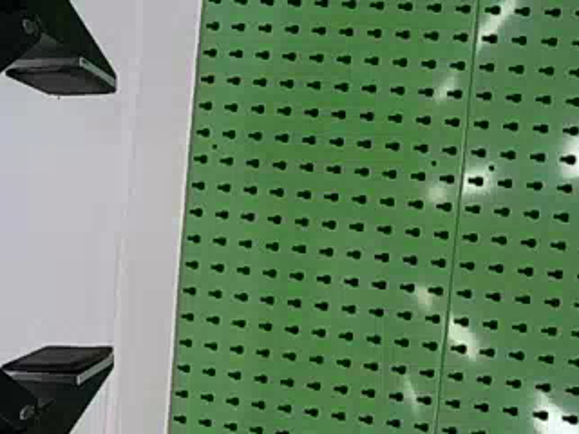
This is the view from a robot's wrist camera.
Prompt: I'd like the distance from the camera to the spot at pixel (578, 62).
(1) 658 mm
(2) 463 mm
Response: (1)

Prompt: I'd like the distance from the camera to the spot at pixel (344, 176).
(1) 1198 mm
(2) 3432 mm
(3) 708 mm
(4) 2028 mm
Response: (3)

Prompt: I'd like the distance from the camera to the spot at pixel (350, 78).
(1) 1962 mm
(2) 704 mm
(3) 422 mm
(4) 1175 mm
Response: (2)

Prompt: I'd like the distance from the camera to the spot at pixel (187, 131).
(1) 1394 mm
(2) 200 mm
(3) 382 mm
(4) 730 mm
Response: (4)

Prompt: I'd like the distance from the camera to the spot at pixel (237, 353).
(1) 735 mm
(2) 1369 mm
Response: (1)

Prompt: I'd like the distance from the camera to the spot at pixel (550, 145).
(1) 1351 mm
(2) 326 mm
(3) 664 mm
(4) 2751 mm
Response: (3)

